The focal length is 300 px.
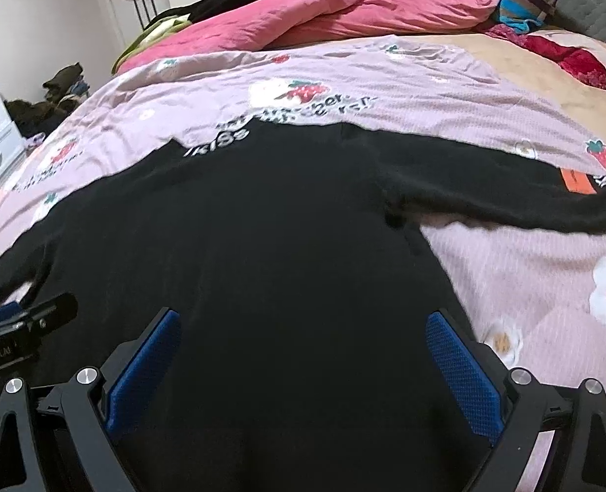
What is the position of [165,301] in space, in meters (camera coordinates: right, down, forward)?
(-0.108, 0.045, 0.219)

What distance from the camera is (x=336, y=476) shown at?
12.3 cm

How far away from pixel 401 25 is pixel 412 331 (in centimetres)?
101.9

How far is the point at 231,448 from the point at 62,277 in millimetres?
254

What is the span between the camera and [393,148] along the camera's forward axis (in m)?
0.31

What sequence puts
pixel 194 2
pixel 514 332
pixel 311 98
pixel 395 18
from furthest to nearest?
pixel 194 2, pixel 395 18, pixel 311 98, pixel 514 332

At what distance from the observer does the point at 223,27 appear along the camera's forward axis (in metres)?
0.70

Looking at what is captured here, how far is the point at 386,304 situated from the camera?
18.6 cm

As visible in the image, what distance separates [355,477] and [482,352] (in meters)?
0.10

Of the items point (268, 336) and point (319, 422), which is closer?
point (319, 422)

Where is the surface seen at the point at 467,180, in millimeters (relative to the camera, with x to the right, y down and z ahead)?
(161, -62, 259)

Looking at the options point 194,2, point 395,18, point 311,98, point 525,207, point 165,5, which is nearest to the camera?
point 525,207

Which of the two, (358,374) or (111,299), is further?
(111,299)

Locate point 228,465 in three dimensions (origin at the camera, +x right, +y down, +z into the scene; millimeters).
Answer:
(-41, 124, 134)

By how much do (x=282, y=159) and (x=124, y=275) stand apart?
0.665 ft

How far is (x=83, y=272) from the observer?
9.81 inches

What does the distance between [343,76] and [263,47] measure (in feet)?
1.38

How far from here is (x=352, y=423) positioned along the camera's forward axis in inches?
5.59

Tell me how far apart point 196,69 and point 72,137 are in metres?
0.38

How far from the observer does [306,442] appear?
139 mm

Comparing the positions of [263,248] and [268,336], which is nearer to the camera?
[268,336]

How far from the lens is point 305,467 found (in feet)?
0.42

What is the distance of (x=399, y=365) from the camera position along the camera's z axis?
157mm
